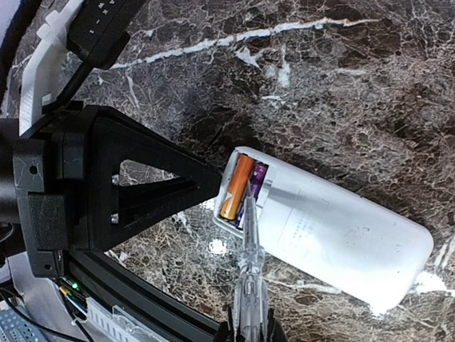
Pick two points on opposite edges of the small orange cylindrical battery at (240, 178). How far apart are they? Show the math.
Physical span ~ 4.2 cm
Edge pixels: (226, 218), (248, 156)
Span in the image = sqrt((248 - 226)**2 + (218 - 156)**2) = 66 px
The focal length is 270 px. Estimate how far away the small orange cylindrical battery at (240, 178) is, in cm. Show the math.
Depth = focal length * physical span / span in the image = 270 * 4.2 / 66 = 17.2 cm
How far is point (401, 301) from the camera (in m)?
0.150
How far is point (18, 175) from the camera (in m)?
0.074
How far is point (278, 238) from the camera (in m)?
0.158
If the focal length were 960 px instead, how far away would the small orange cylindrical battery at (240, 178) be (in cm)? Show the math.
Depth = focal length * physical span / span in the image = 960 * 4.2 / 66 = 61.1 cm
